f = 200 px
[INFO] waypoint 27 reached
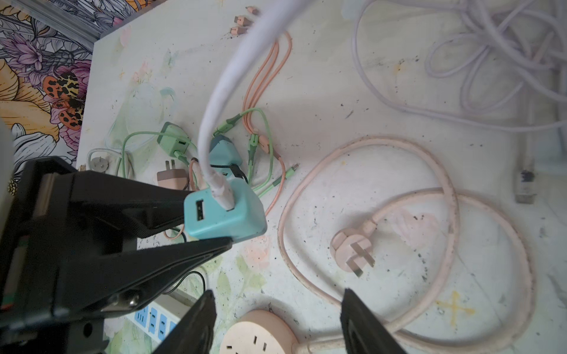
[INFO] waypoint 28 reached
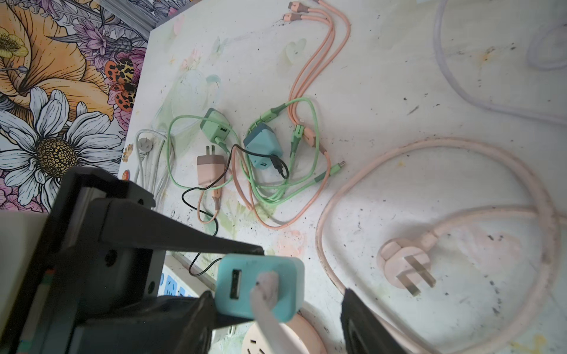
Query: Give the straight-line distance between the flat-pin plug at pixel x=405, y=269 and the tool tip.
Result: 11.9 cm, roughly.
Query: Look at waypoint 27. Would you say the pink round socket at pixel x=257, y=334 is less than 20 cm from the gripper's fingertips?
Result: Yes.
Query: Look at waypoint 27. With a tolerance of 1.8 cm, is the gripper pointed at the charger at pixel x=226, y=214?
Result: No.
